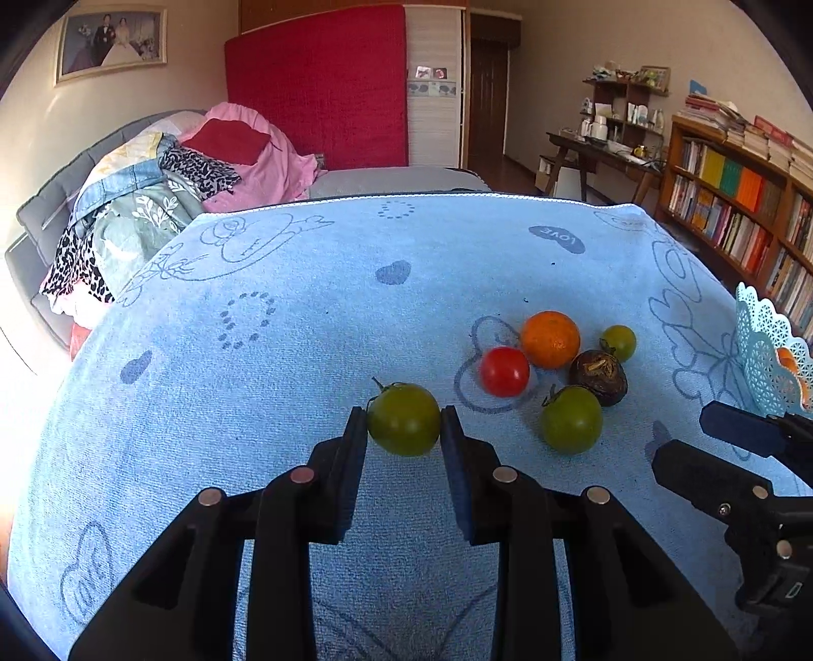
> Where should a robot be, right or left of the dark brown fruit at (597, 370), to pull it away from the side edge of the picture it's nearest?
left
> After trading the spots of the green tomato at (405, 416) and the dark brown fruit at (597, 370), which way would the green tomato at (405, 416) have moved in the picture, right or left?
right
